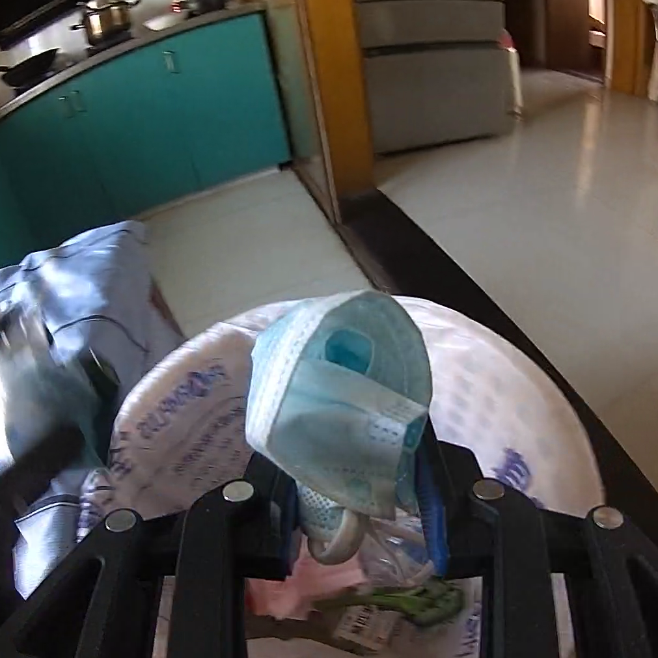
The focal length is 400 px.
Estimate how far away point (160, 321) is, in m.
0.405
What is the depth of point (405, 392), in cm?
10.4
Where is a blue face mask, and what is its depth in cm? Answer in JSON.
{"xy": [339, 396], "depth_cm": 8.3}
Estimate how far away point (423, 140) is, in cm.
168.1
